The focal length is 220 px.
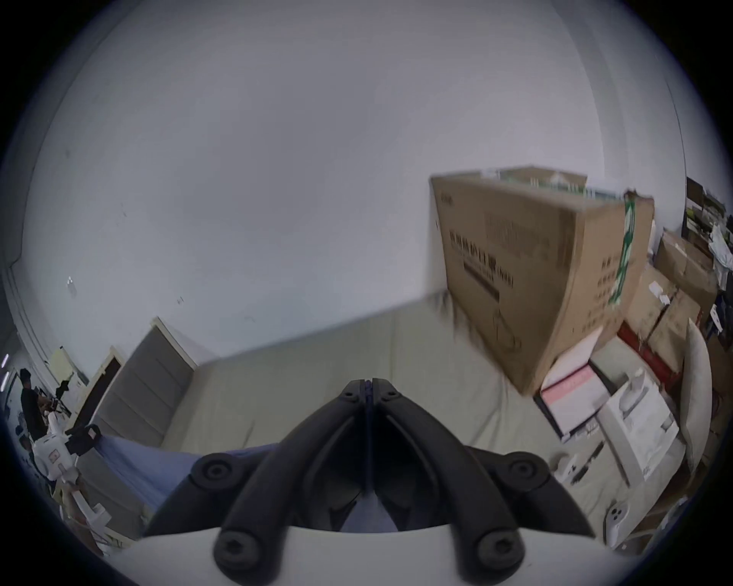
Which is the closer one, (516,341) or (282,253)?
(516,341)

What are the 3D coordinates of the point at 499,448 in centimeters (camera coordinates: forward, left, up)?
(37.6, -32.6, -37.9)

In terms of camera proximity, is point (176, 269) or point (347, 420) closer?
point (347, 420)

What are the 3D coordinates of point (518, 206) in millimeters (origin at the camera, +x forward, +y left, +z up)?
(325, -289, 164)

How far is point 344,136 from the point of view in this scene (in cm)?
61.0

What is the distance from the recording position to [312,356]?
88.3 centimetres

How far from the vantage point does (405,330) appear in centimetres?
85.7

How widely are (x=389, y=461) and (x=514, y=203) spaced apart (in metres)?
0.451

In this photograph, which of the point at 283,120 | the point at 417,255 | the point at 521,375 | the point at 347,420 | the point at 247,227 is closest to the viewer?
the point at 347,420

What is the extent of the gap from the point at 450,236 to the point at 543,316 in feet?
1.543

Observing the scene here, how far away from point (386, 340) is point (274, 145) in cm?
83.7

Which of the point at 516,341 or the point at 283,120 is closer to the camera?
the point at 516,341

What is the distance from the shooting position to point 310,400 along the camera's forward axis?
691 millimetres

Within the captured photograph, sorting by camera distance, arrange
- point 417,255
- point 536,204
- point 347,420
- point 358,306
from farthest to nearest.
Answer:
point 358,306, point 417,255, point 536,204, point 347,420

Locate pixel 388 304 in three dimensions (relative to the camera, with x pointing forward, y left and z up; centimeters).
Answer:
(95.6, -9.6, -4.8)

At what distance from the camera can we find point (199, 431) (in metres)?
0.629

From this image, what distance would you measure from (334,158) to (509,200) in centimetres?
56.7

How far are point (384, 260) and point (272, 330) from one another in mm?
612

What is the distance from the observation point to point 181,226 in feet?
2.167

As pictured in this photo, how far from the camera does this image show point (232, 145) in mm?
558

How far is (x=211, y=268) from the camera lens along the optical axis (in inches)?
30.31

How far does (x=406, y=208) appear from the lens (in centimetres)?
76.1

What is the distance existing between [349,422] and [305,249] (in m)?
0.783
